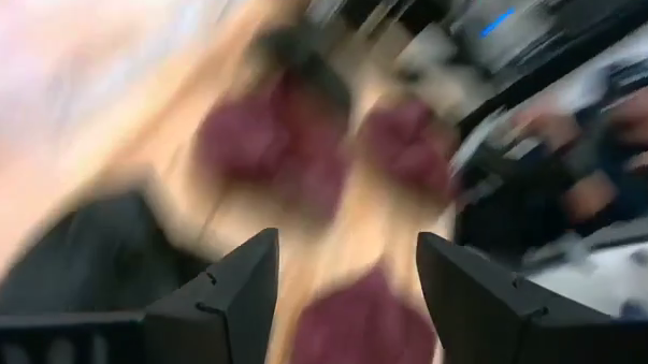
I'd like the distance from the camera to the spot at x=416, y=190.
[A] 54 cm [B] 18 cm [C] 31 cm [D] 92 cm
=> A
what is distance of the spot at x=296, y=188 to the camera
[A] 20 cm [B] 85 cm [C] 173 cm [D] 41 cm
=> D
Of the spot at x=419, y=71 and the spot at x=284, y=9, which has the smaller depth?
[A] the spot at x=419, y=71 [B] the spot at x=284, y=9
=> B
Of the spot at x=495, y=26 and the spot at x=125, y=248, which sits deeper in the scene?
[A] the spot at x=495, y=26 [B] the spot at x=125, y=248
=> A
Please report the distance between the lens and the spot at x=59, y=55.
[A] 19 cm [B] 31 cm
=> B
